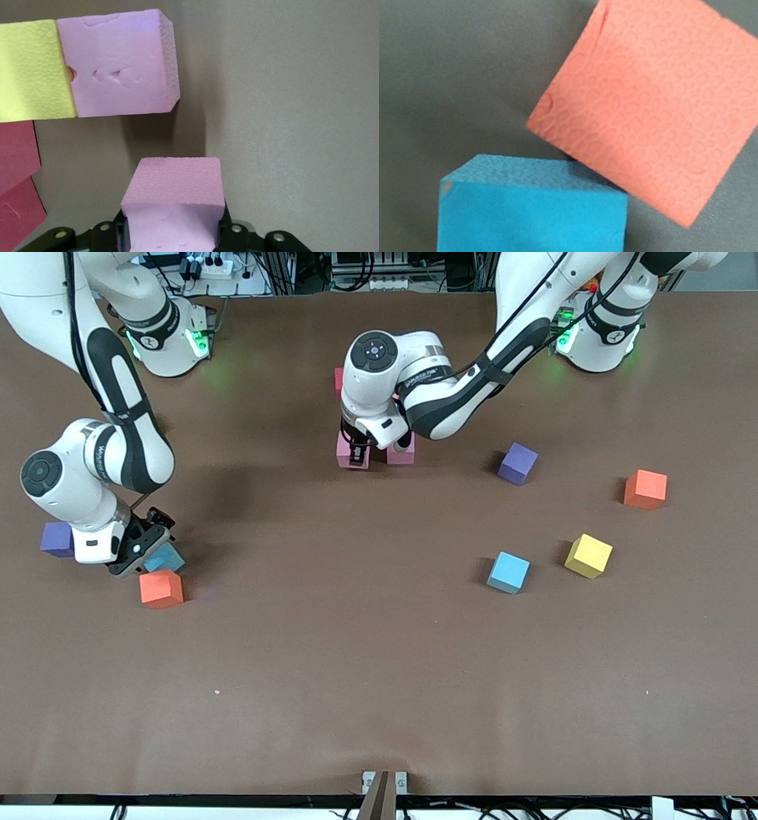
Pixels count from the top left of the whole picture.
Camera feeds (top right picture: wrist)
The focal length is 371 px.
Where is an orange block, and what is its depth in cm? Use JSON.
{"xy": [663, 87], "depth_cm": 10.9}
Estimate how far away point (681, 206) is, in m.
0.112
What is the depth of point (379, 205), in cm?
17.3
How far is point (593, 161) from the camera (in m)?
0.111
